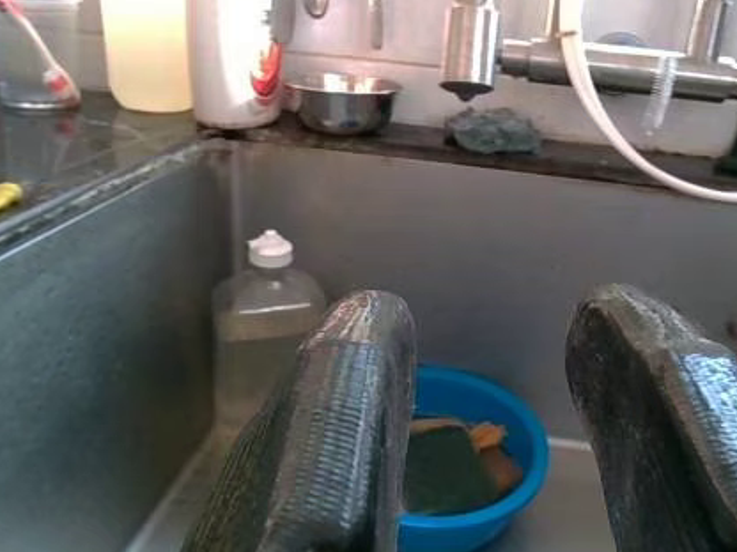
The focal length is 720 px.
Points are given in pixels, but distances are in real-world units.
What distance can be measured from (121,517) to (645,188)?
39.3 cm

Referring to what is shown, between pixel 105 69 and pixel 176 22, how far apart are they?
0.091 meters

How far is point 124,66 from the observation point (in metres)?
0.542

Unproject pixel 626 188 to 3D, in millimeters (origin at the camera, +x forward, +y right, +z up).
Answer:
(472, 177, 60)

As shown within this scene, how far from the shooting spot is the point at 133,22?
1.722 feet

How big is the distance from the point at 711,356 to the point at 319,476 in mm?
41

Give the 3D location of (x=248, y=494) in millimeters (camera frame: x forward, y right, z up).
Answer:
(62, -10, -19)

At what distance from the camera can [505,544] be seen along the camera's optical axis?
481 mm

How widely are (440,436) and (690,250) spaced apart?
22.7 centimetres

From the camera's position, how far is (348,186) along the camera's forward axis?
523 mm

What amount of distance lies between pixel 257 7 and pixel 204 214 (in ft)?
0.492

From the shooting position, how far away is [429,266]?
0.532m

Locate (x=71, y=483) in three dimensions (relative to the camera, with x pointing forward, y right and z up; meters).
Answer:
(0.387, -0.153, -0.108)

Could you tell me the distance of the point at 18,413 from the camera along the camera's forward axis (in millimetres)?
338

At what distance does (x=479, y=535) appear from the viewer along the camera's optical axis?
1.447 ft

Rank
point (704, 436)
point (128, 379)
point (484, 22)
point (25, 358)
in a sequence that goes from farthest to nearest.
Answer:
point (128, 379)
point (25, 358)
point (484, 22)
point (704, 436)

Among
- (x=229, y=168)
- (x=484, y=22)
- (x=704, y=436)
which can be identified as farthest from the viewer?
(x=229, y=168)

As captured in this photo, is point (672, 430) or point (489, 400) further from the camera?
point (489, 400)

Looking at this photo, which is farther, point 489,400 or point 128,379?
point 489,400

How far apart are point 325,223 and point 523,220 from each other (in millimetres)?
148

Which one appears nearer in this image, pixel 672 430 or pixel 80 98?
pixel 672 430

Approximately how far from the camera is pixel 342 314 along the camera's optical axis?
88 mm

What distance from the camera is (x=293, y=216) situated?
21.37 inches
